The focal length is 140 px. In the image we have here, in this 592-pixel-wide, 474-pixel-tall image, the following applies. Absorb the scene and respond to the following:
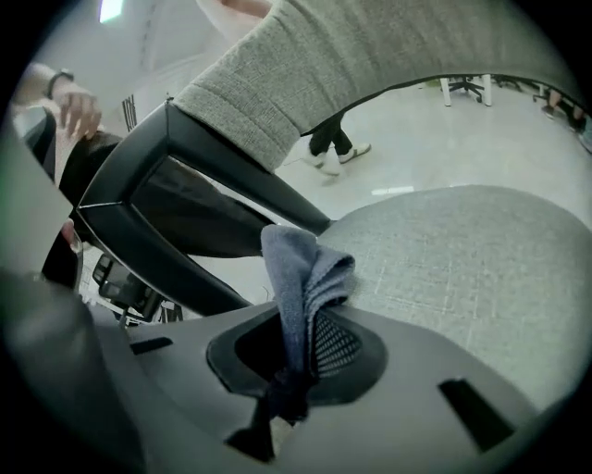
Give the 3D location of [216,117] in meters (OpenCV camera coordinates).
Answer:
(-0.067, -0.093, 0.082)

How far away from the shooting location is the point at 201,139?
86 mm

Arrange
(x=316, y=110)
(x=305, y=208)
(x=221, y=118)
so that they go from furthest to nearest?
(x=305, y=208) → (x=316, y=110) → (x=221, y=118)

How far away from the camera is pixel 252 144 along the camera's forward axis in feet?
0.35

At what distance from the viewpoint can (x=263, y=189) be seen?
0.13 metres

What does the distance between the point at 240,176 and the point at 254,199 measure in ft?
0.09

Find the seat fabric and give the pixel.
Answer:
[462,249]

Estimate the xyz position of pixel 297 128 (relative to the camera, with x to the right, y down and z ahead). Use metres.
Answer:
(-0.003, -0.106, 0.122)

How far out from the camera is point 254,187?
0.13m

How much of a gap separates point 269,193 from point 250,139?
0.06 meters

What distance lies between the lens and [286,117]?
0.11 m

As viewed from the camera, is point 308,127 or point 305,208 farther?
point 305,208

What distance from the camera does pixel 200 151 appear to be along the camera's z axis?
8.9 cm

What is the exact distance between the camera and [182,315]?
103.9 centimetres

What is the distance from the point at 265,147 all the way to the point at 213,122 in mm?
50

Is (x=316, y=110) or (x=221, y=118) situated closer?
(x=221, y=118)

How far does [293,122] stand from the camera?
11.6cm

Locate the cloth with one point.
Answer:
[299, 263]
